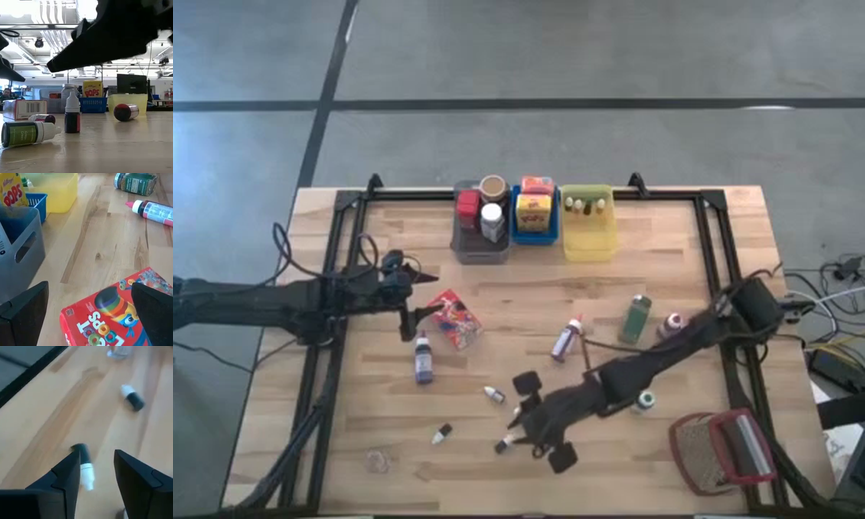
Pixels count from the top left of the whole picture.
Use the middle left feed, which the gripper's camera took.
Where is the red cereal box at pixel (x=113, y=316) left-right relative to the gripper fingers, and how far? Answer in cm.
right 2.6
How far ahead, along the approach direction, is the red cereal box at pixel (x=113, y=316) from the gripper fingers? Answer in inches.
1.1
